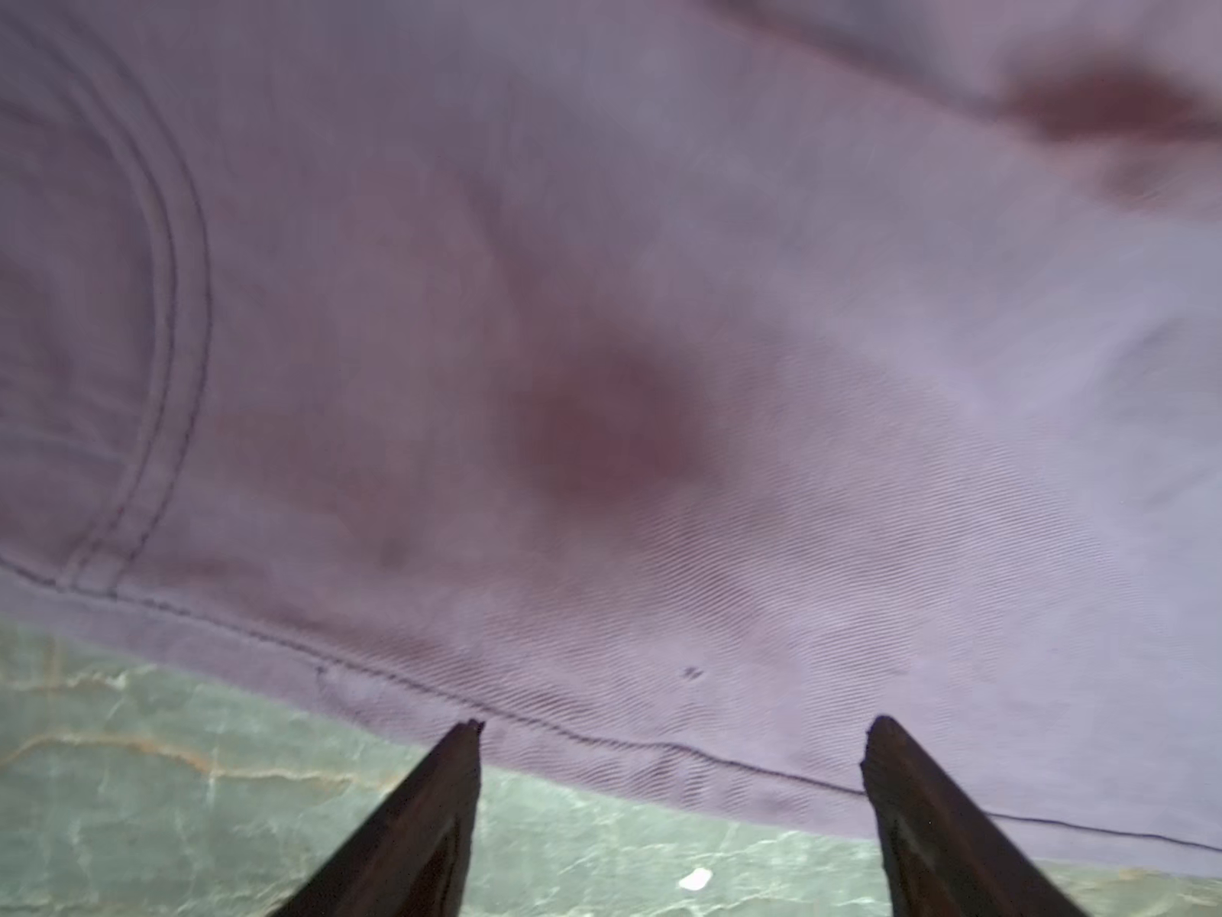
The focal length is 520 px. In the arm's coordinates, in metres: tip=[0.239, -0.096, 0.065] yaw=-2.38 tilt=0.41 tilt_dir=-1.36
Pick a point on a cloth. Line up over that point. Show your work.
Cloth: at (589, 377)
Spot straight below the gripper: (626, 617)
Gap right in the picture ≈ -0.009 m
Gap up in the picture ≈ 0.065 m
Picture right, in the arm's axes = (cos(yaw), sin(yaw)) = (cos(-2.38), sin(-2.38)) = (-0.724, -0.690)
Picture up, in the arm's axes = (-sin(yaw), cos(yaw)) = (0.690, -0.724)
Move = gap right * picture right + gap up * picture up = -0.009 * (-0.724, -0.690) + 0.065 * (0.690, -0.724) = (0.051, -0.041) m
Goal = tip + move = (0.239, -0.096) + (0.051, -0.041) = (0.290, -0.137) m
Distance to move = sqrt(0.051^2 + (-0.041)^2) = 0.065 m
Lined up before moving (within 0.02 m)? 0.065 >= 0.02, so no
